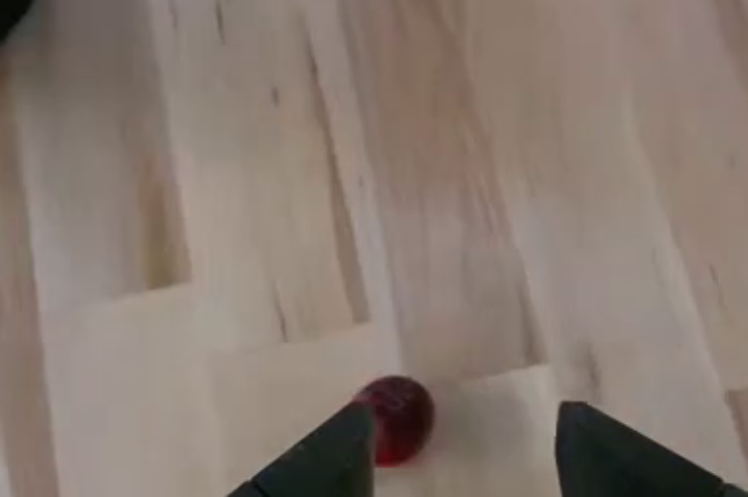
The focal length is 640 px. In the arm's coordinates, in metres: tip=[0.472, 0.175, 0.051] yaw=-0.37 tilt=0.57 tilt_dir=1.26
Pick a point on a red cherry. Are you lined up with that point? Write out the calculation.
Red cherry: at (396, 396)
Going straight down, the gripper lands at: (467, 446)
Error right in the image: about -0.017 m
Error up in the image: about 0.012 m
Image right, in the arm's axes = (cos(yaw), sin(yaw)) = (cos(-0.37), sin(-0.37)) = (0.932, -0.362)
Image up, in the arm's axes = (-sin(yaw), cos(yaw)) = (0.362, 0.932)
Move = error right * image right + error up * image up = -0.017 * (0.932, -0.362) + 0.012 * (0.362, 0.932) = (-0.011, 0.017) m
New position = tip + move = (0.472, 0.175) + (-0.011, 0.017) = (0.461, 0.192) m
Distance to move = sqrt((-0.011)^2 + 0.017^2) = 0.02025 m
Lined up (within 0.02 m)? 0.02025 >= 0.02, so no
